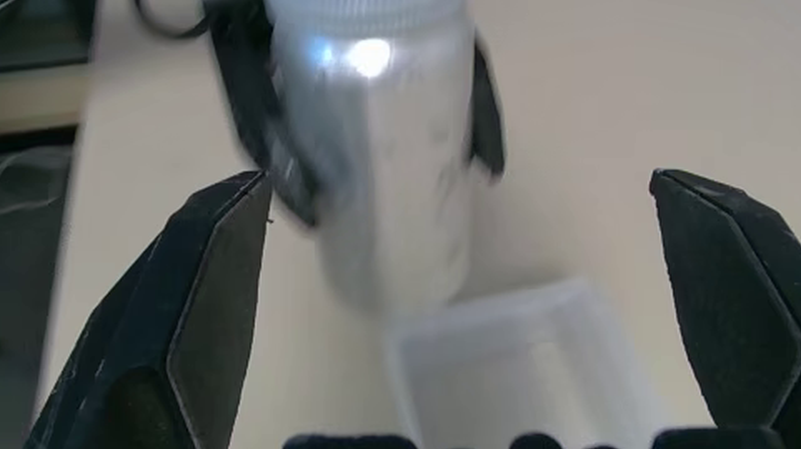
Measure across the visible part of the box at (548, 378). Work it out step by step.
True size ≈ 11.1 cm
Edge pixels: (403, 406), (636, 362)
Apparent size = √((636 − 403)² + (406 − 362)²) = 237 px
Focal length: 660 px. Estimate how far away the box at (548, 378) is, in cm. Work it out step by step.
Depth = focal length × true size ÷ apparent size = 660 × 11.1 ÷ 237 = 30.9 cm
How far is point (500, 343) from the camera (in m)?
0.322
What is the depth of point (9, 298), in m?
1.151
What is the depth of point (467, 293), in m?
0.343
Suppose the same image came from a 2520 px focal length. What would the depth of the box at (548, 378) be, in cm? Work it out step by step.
Depth = focal length × true size ÷ apparent size = 2520 × 11.1 ÷ 237 = 118.0 cm
